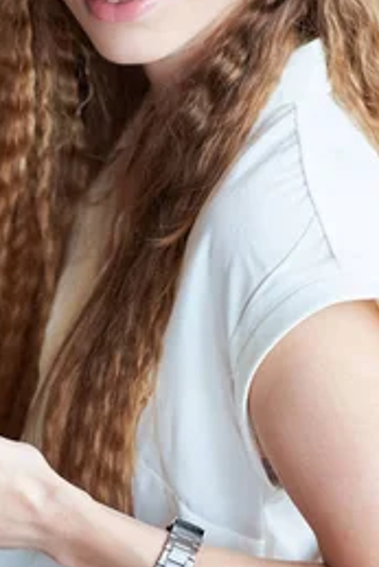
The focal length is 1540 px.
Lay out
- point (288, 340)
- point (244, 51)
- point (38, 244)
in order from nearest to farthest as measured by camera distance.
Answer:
point (288, 340), point (244, 51), point (38, 244)

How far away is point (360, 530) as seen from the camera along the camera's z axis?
867mm

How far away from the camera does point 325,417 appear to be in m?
0.87

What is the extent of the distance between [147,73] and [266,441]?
365 mm

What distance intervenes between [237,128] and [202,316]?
0.43 ft

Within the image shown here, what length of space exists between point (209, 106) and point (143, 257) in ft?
0.37

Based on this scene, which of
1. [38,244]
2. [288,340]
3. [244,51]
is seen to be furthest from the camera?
[38,244]

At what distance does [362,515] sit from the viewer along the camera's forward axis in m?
0.86

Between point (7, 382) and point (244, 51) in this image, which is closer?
point (244, 51)

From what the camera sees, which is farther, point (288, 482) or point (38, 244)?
point (38, 244)

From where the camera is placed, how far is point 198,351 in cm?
98

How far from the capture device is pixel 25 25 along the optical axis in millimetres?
1202

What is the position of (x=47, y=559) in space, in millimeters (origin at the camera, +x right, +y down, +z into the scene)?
(-101, 195, 1095)

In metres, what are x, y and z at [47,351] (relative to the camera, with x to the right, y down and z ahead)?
(-0.11, 0.05, 1.15)

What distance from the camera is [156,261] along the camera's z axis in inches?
40.6

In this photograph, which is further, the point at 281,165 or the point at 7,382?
the point at 7,382

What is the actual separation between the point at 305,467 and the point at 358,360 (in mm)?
67

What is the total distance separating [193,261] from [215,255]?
20 mm

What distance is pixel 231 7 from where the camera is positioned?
1083 mm

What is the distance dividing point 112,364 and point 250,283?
0.14m

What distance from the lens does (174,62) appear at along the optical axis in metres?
1.12

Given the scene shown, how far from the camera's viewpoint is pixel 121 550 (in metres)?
0.92

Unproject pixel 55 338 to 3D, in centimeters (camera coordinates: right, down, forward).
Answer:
(-10, 4, 115)
